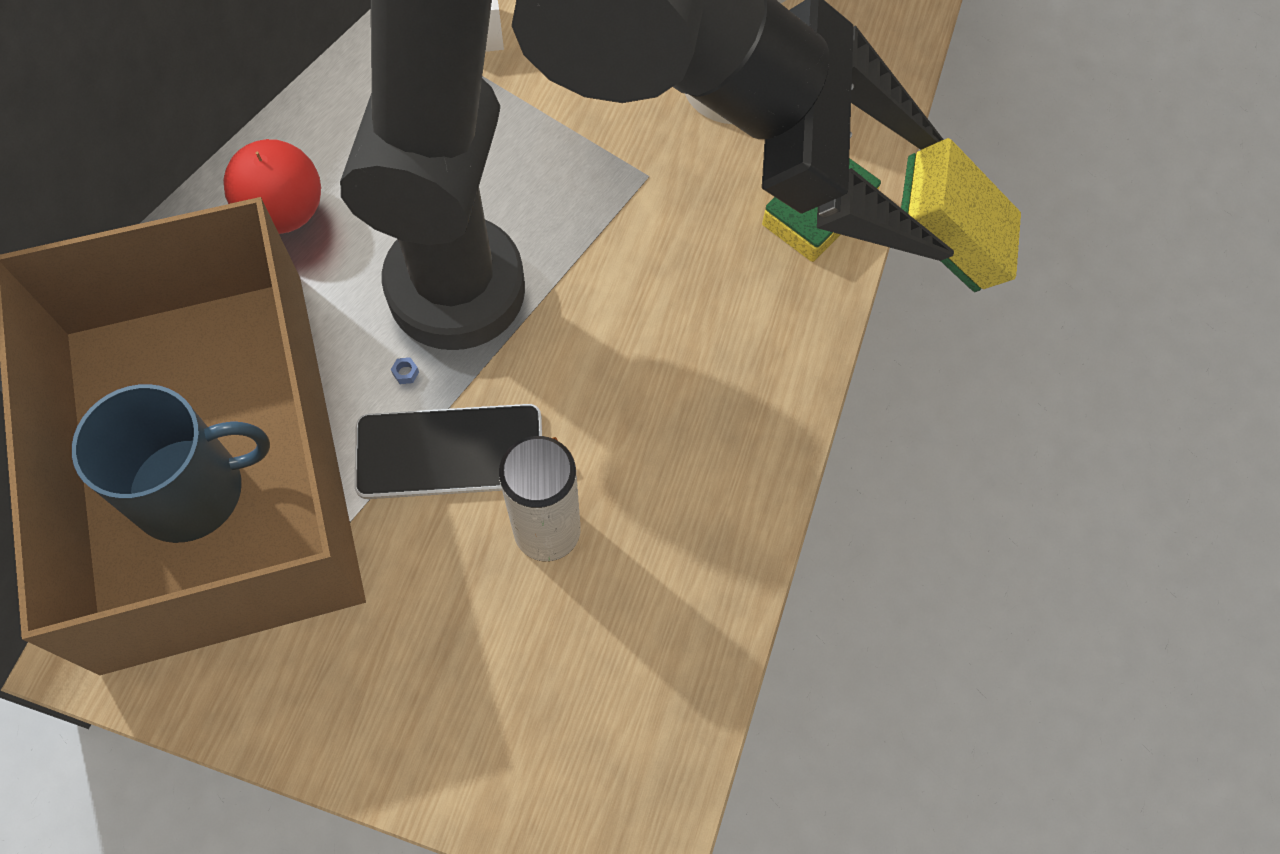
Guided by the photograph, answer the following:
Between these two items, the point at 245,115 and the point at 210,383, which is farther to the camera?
the point at 245,115

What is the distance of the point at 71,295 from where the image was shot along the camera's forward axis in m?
0.90

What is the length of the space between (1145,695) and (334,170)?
142.4cm

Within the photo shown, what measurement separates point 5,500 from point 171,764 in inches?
21.00

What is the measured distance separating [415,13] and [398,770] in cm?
51.8

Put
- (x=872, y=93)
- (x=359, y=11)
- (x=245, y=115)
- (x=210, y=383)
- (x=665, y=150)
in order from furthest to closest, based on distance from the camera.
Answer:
1. (x=359, y=11)
2. (x=245, y=115)
3. (x=665, y=150)
4. (x=210, y=383)
5. (x=872, y=93)

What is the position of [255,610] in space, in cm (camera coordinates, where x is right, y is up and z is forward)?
(-27.6, -13.2, 80.1)

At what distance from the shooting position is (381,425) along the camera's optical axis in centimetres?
90.8

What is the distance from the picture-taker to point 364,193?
76.4cm

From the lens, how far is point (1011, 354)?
1950mm

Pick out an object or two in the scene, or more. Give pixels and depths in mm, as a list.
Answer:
- phone [438, 449]: 901 mm
- nut [402, 364]: 934 mm

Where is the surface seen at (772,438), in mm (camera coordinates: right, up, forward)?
(110, -10, 922)

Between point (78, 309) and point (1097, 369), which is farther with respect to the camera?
point (1097, 369)

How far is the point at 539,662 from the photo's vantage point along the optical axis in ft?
2.77

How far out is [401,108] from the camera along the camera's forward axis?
27.43 inches

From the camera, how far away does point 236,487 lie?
0.88 metres

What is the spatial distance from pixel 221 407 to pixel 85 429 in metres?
0.13

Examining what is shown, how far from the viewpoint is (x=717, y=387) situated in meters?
0.94
